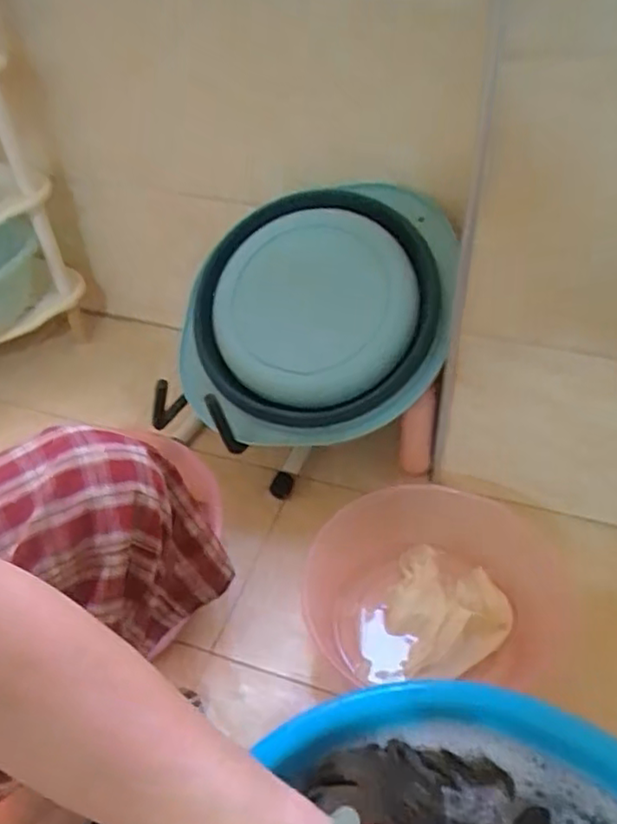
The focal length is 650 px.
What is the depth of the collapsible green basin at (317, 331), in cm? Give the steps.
Opposite edges: (185, 314), (451, 314)
Physical size ≈ 36.8 cm
Apparent size = 451 - 185 = 266 px
Depth = focal length × physical size / apparent size = 650 × 36.8 / 266 = 89.9 cm
